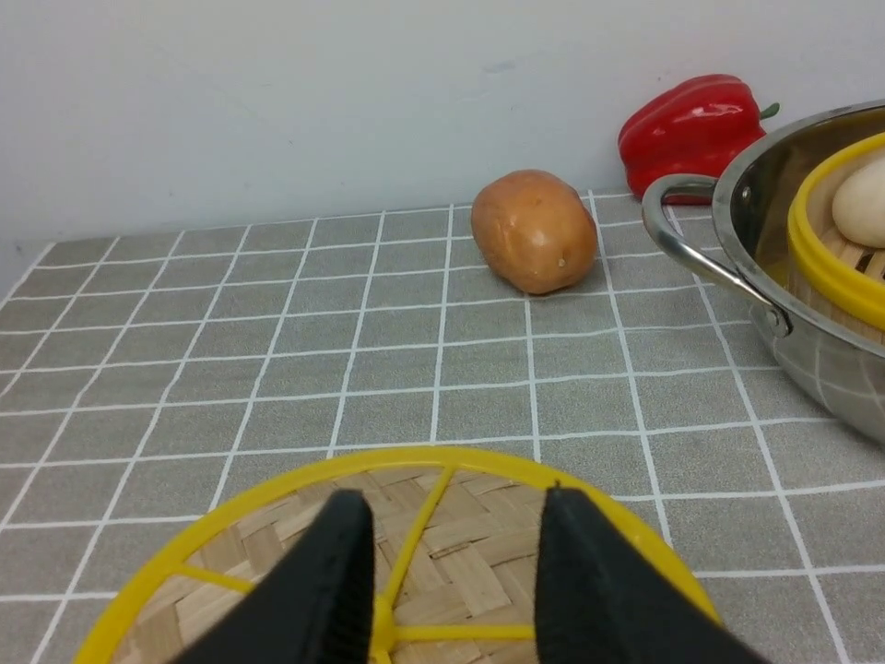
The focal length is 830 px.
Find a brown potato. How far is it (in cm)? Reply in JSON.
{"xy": [533, 230], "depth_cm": 43.1}
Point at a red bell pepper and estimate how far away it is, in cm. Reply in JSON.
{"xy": [687, 125], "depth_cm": 48.5}
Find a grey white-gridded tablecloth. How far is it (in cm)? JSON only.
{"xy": [213, 369], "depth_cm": 44.3}
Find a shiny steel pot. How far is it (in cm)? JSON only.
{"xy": [877, 396], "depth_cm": 29.2}
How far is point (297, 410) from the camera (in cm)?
40.2
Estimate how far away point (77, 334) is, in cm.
49.4
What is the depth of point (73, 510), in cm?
36.6
